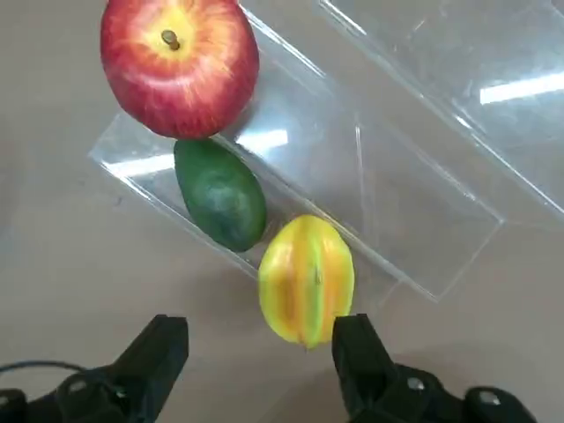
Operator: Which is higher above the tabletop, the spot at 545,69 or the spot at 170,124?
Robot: The spot at 170,124
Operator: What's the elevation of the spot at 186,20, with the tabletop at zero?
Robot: 0.158m
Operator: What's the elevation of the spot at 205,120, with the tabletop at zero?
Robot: 0.150m
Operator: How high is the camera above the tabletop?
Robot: 0.324m
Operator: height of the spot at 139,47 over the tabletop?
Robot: 0.160m
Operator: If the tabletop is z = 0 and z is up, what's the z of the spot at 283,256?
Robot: 0.079m
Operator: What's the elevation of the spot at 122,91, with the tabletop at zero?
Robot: 0.154m
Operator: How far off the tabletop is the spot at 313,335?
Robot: 0.087m
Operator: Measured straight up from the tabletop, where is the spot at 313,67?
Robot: 0.000m
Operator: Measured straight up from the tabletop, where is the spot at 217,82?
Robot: 0.157m
